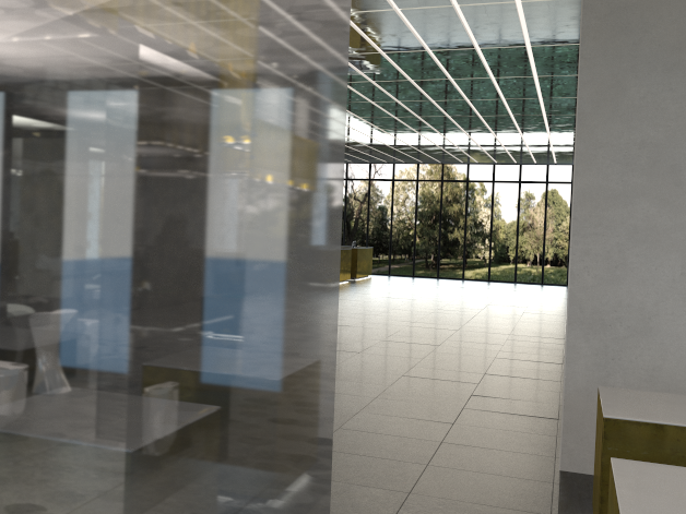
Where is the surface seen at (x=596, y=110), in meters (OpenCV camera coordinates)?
(2.53, -1.52, 10.56)

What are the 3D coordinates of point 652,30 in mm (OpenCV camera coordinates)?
(3019, -2300, 10441)

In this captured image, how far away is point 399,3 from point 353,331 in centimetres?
999

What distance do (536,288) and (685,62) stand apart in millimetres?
36037

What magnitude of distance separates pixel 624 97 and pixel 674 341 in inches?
98.8

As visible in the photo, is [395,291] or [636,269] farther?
[395,291]

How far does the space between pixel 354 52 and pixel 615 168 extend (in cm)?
922

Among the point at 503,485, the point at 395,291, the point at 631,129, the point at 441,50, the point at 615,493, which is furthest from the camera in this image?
the point at 395,291

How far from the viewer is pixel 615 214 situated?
34.6ft

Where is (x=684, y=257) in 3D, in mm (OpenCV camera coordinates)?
(3281, -7, 10434)

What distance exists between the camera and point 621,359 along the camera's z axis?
10579mm

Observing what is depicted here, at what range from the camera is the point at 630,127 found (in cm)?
1051

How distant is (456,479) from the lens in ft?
32.5

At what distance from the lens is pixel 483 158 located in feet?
152

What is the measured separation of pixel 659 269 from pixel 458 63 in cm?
1053

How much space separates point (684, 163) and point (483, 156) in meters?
34.9

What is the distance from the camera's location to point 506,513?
888 centimetres

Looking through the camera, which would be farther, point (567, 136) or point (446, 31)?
point (567, 136)

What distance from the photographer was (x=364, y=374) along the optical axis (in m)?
16.3

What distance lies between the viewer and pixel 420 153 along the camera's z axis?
43.8m

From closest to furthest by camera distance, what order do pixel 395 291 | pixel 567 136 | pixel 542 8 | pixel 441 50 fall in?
pixel 542 8 → pixel 441 50 → pixel 567 136 → pixel 395 291

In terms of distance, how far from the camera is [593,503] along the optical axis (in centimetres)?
879

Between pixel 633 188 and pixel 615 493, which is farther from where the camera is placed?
pixel 633 188
